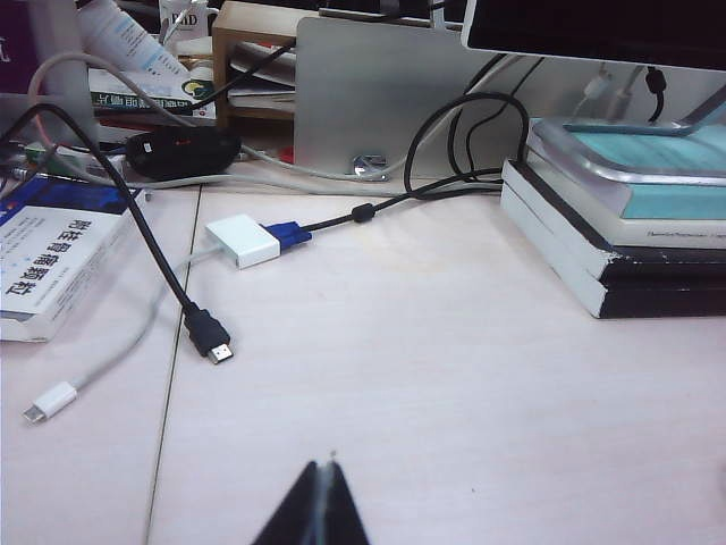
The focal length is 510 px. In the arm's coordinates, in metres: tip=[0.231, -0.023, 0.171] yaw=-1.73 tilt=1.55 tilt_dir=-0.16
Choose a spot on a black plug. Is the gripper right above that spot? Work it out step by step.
Black plug: pixel (210, 336)
Going straight down, the gripper lands: below the image
Offset right in the image ≈ -0.089 m
Offset up in the image ≈ 0.206 m
Image right, in the arm's axes = (cos(yaw), sin(yaw)) = (cos(-1.73), sin(-1.73)) = (-0.159, -0.987)
Image up, in the arm's axes = (-sin(yaw), cos(yaw)) = (0.987, -0.159)
Move = offset right × image right + offset up × image up = -0.089 × (-0.159, -0.987) + 0.206 × (0.987, -0.159) = (0.217, 0.055) m
Goal = tip + move = (0.231, -0.023) + (0.217, 0.055) = (0.448, 0.032) m
Length of the move = √(0.217² + 0.055²) = 0.224 m
Lined up (within 0.02 m)? 0.224 ≥ 0.02, so no
